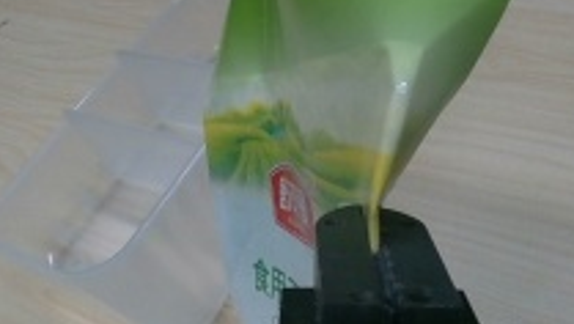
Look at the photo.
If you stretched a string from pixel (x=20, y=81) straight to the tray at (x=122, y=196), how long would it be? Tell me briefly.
The distance of pixel (x=20, y=81) from the tray at (x=122, y=196) is about 19.4 centimetres.
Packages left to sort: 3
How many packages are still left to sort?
3 packages
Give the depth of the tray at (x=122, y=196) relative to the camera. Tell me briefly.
Measured from the camera, the tray at (x=122, y=196) is 37.9 centimetres away.
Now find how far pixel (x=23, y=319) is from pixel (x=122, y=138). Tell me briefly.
In the real scene, pixel (x=122, y=138) and pixel (x=23, y=319) are separated by 11.8 centimetres, point to point.
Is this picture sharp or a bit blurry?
A bit blurry
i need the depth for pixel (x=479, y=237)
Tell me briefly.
The camera sees pixel (x=479, y=237) at a depth of 28.8 centimetres.
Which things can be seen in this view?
printed package, clear plastic container, dark gripper, wood-grain surface
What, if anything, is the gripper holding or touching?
It is gripping the edge of a green and white printed package.
